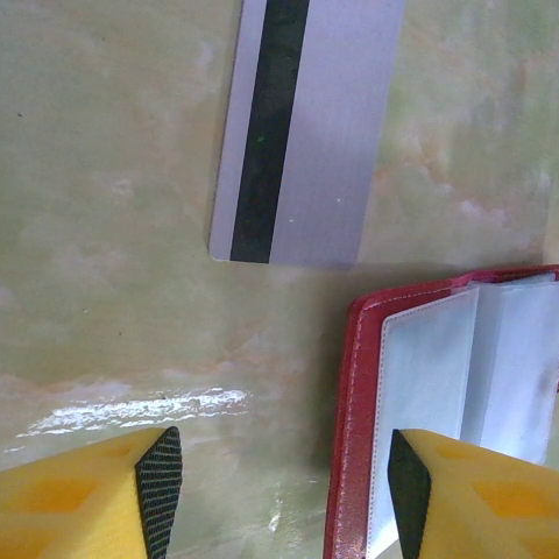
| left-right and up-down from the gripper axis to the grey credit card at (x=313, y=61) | Right by 0.007 m, up by 0.064 m. |
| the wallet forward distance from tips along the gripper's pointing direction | 0.071 m. |
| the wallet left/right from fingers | Right by 0.067 m. |
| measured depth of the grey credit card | 0.124 m. |
